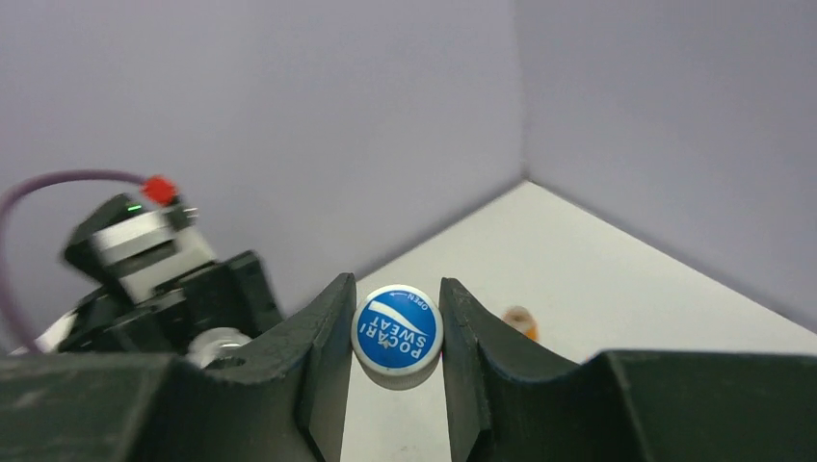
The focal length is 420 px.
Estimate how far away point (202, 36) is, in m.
0.561
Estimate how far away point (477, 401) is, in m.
0.075
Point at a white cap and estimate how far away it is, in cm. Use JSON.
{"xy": [398, 320], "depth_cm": 12.5}
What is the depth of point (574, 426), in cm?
4.2
